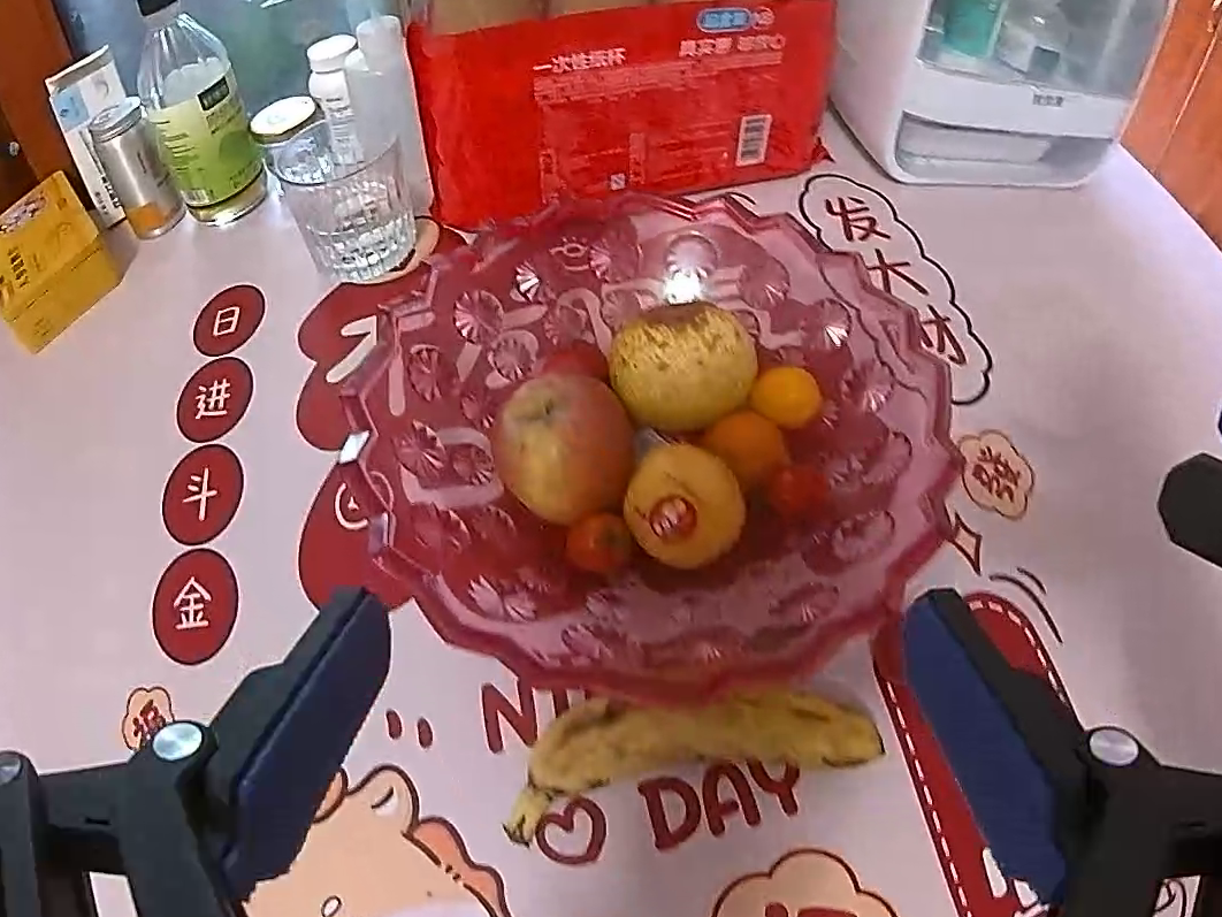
In pixel coordinates where y counts downward from the top row, which of the apple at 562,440 or the banana has the larger y value?
the banana

With x growing to the right, is centre_x minus the yellow box at 51,262's x less than zero?
no

